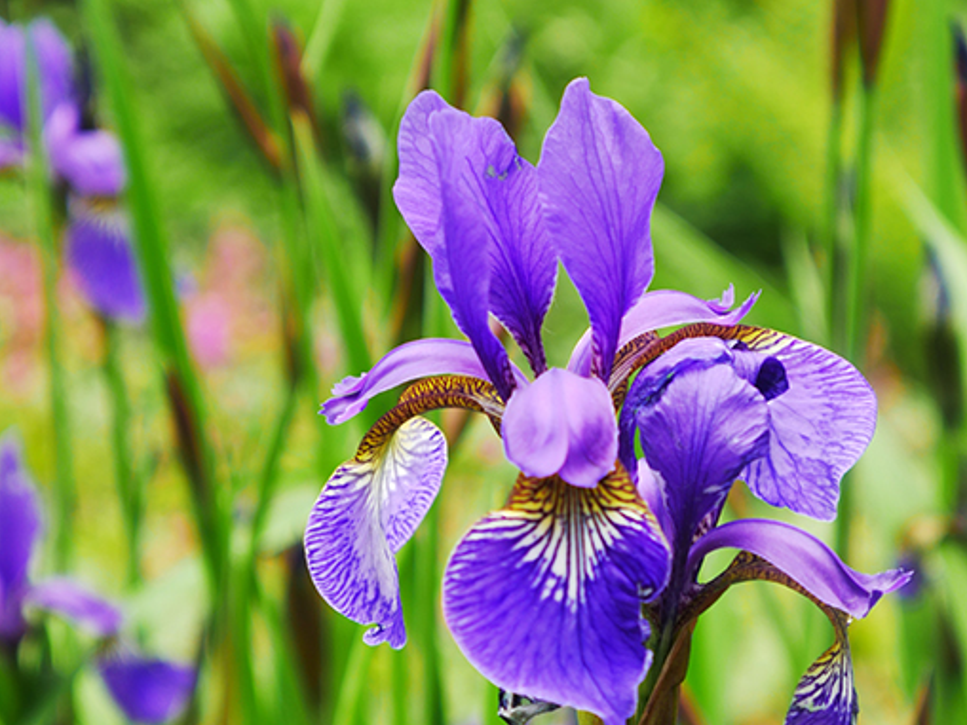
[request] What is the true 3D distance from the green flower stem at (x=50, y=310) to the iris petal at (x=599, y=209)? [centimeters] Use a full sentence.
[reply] distance from the green flower stem at (x=50, y=310) to the iris petal at (x=599, y=209) is roughly 21.1 cm
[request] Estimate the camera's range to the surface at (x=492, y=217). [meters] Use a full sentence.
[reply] In camera coordinates, the surface at (x=492, y=217) has a depth of 0.286 m.
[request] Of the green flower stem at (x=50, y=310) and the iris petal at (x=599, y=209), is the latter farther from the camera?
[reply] No
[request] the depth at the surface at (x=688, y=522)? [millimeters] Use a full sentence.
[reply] The surface at (x=688, y=522) is at a depth of 276 mm.
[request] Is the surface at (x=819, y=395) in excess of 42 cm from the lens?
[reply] No
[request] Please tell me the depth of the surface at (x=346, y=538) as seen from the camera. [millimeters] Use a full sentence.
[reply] The surface at (x=346, y=538) is at a depth of 275 mm.
